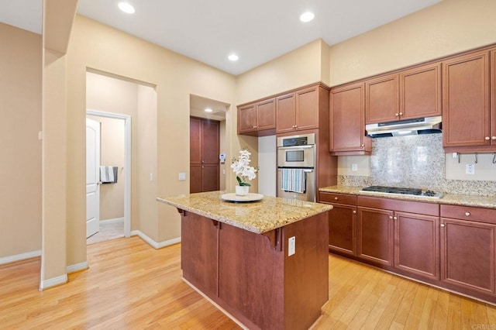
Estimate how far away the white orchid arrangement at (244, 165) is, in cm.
209.6
